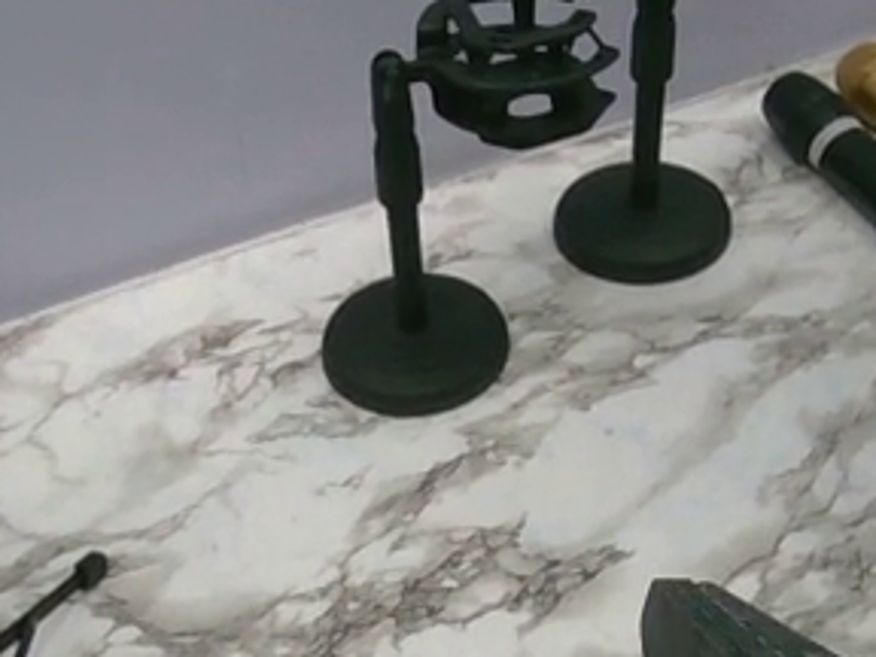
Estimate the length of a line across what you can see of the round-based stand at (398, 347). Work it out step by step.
Actual span: about 10.7 cm
Edges: (323, 357), (507, 335)
Span in pixels = sqrt((507 - 323)^2 + (357 - 335)^2) = 185 px
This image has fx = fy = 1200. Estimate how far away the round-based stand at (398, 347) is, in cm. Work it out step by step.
Distance = focal length * actual span / span in pixels = 1200 * 10.7 / 185 = 69.4 cm
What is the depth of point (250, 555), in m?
0.621
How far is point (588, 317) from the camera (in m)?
0.710
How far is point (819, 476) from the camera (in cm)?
61.2
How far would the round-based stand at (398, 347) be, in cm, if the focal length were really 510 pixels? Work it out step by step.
Distance = focal length * actual span / span in pixels = 510 * 10.7 / 185 = 29.5 cm
